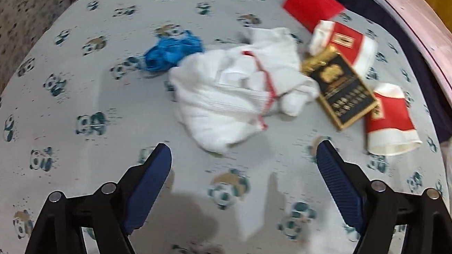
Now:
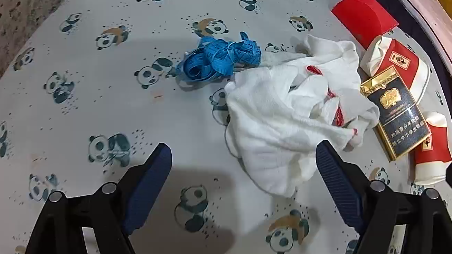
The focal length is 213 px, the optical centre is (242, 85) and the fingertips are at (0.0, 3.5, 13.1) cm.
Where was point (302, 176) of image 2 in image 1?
[234, 136]
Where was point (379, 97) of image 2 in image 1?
[319, 73]
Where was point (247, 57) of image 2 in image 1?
[190, 48]
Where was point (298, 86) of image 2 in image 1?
[229, 65]
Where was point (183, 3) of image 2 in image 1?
[149, 15]
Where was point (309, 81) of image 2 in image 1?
[239, 61]
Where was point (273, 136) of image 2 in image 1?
[203, 102]
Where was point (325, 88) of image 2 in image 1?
[253, 65]
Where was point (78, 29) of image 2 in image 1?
[68, 42]
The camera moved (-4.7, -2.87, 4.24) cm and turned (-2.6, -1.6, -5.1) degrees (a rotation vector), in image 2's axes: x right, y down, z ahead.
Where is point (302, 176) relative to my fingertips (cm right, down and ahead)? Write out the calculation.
Match in image 1: (234, 136)
Lens distortion: too large to triangulate
Estimated depth ≈ 13.7 cm
Right of the camera ≈ 4.2 cm
Down from the camera ≈ 6.5 cm
Offset = (right, down, depth) - fingertips = (4.2, 6.5, 13.7) - (0.0, 3.5, 13.1) = (4.2, 3.0, 0.6) cm
Between the fingers? no
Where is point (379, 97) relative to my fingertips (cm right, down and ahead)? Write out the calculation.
Match in image 1: (319, 73)
Lens distortion: too large to triangulate
Estimated depth ≈ 19.1 cm
Right of the camera ≈ 14.4 cm
Down from the camera ≈ 1.3 cm
Offset = (right, down, depth) - fingertips = (14.4, 1.3, 19.1) - (0.0, 3.5, 13.1) = (14.4, -2.2, 6.0) cm
Between the fingers? no
